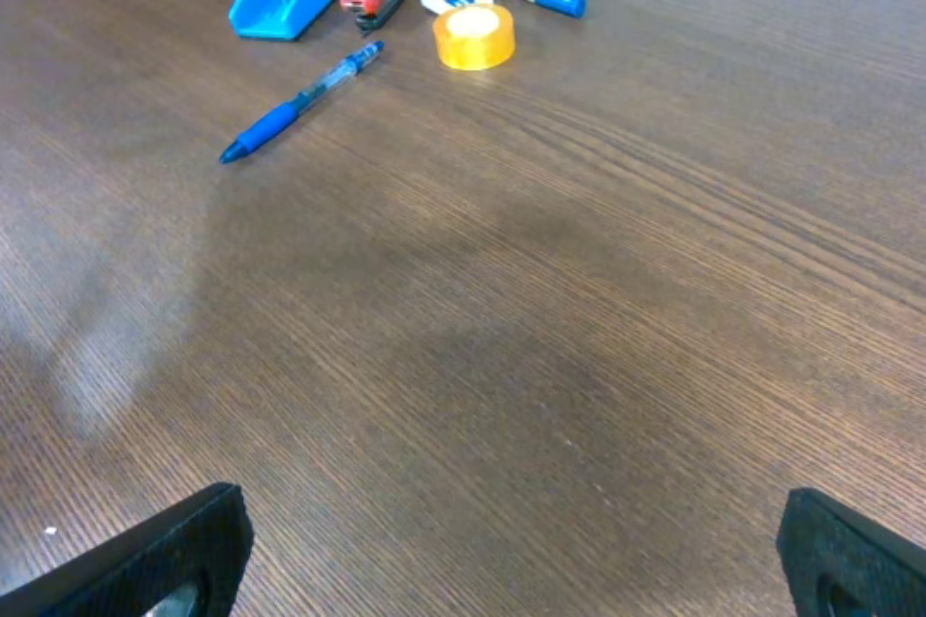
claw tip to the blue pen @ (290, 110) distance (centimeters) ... 33.5
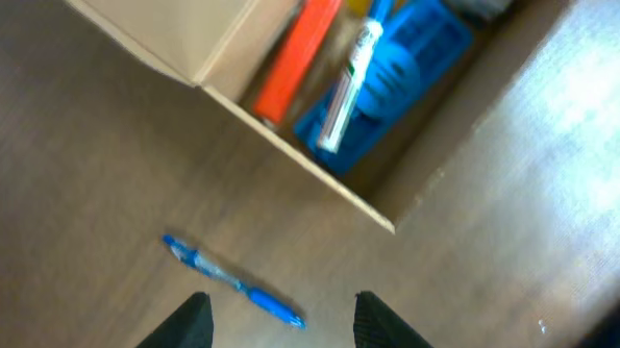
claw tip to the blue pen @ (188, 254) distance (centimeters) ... 21.1
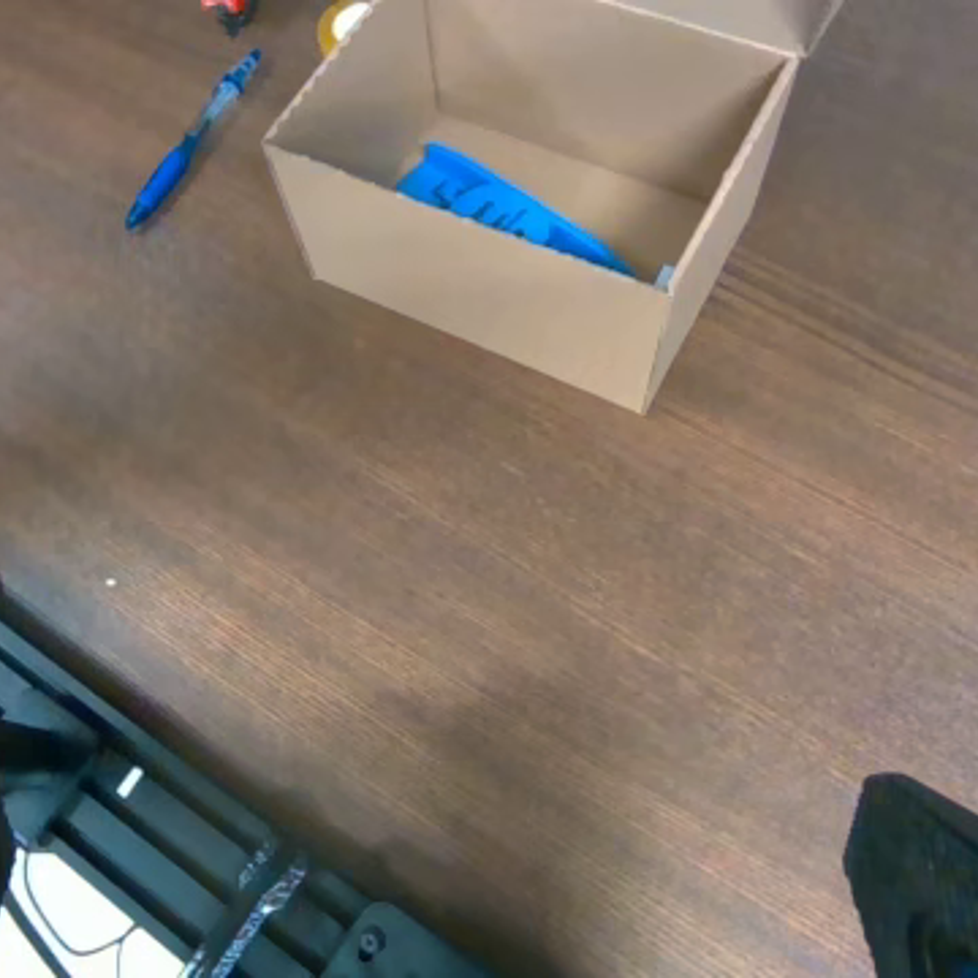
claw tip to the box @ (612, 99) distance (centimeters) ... 42.9
